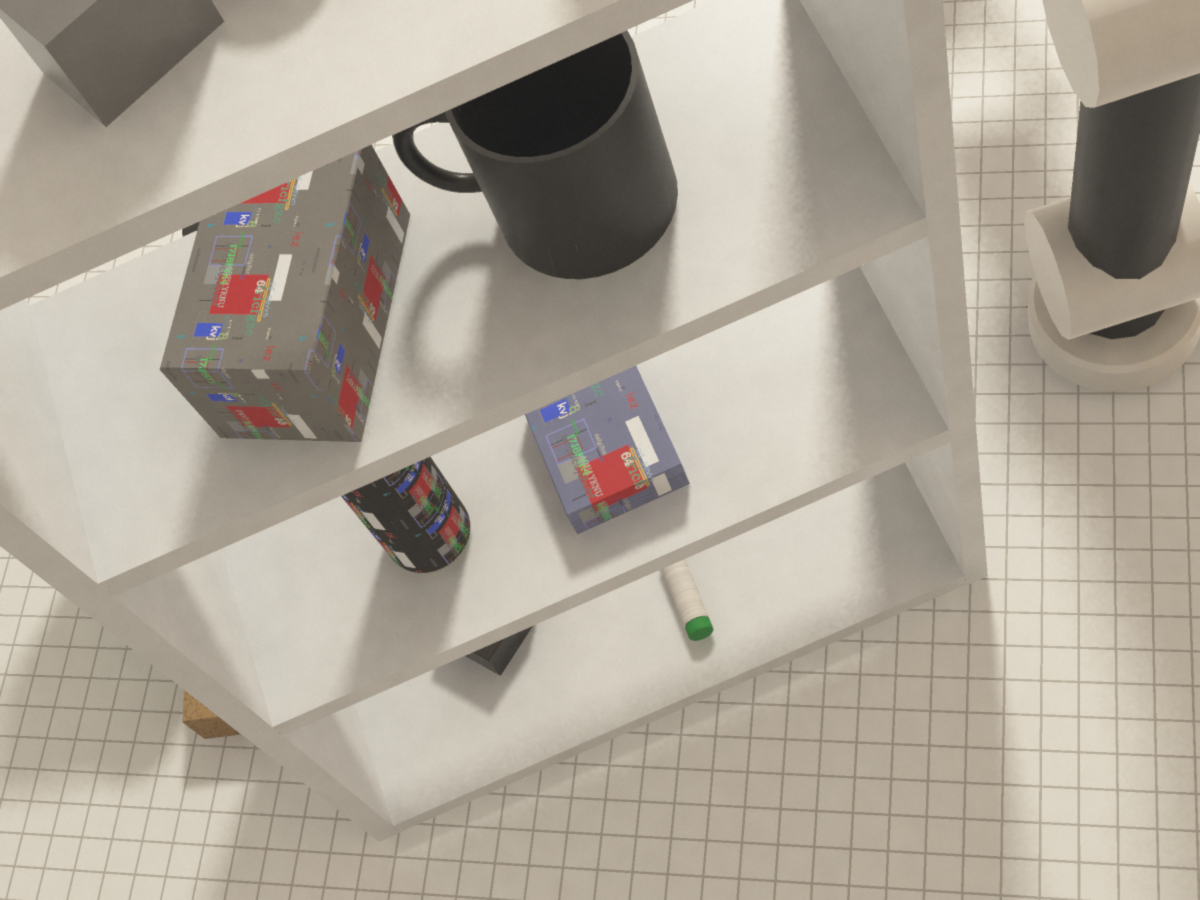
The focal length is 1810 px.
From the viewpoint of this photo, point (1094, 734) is one hundred eighteen centimetres away.
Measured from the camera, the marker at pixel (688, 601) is one hundred twenty-five centimetres away.
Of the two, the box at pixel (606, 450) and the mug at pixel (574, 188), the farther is the box.
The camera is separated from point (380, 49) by sixty-seven centimetres.
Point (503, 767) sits one hundred twenty-four centimetres from the camera.
